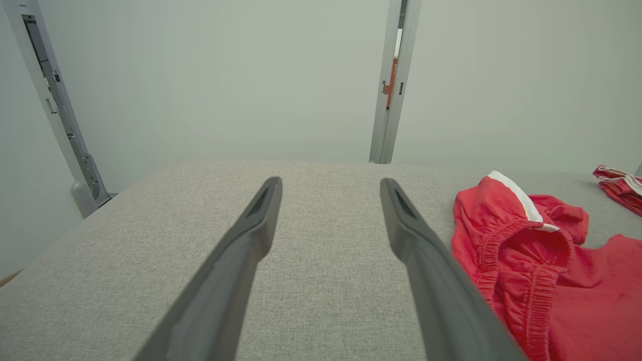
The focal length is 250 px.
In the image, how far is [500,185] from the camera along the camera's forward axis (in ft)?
1.065

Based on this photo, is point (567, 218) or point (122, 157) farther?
point (122, 157)

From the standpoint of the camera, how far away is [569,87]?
0.717 m

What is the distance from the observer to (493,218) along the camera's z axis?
10.60 inches

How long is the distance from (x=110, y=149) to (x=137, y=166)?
0.333 feet

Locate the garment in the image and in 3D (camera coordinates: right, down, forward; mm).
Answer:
(577,281), at (261, 114, 236)

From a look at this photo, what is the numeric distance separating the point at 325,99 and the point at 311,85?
5.7cm

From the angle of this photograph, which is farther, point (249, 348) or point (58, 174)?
point (58, 174)

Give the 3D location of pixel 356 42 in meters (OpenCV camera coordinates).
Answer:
(0.097, -0.356, 0.677)

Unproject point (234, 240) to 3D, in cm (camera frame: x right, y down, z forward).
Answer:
(-2.6, 2.1, 7.2)

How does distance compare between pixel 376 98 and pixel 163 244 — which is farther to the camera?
pixel 376 98

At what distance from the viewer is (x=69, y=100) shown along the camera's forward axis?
0.747m

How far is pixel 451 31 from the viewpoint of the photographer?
659 millimetres

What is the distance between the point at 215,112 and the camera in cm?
76.7

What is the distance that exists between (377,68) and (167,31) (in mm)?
599

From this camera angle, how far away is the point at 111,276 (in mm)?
244

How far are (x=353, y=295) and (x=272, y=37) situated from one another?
67.8cm

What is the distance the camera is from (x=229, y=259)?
66 mm
